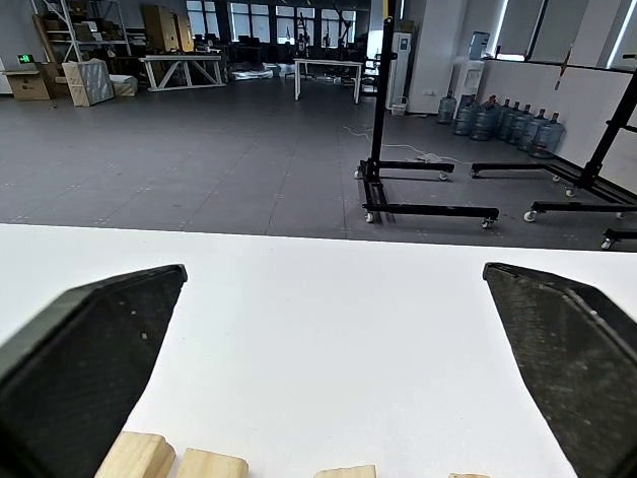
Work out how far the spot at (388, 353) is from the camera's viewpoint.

~0.269 m

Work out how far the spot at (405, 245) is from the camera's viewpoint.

~0.423 m

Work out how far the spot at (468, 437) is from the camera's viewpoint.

~0.209 m

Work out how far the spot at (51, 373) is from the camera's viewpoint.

~0.053 m

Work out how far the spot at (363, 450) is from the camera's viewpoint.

~0.201 m

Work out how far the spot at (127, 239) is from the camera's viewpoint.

~0.416 m

